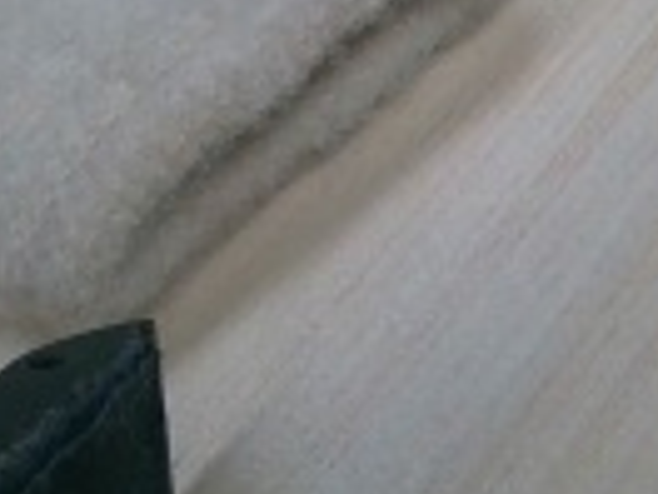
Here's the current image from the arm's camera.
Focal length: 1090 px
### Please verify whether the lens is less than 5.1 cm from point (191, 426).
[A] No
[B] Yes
[A]

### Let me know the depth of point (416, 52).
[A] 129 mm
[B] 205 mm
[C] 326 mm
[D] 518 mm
[A]

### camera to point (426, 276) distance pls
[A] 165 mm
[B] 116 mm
[B]

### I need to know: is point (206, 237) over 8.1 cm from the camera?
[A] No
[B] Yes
[B]

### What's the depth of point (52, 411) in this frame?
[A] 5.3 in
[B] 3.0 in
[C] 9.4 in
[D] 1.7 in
[B]

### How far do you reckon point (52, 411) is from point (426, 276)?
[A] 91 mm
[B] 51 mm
[B]

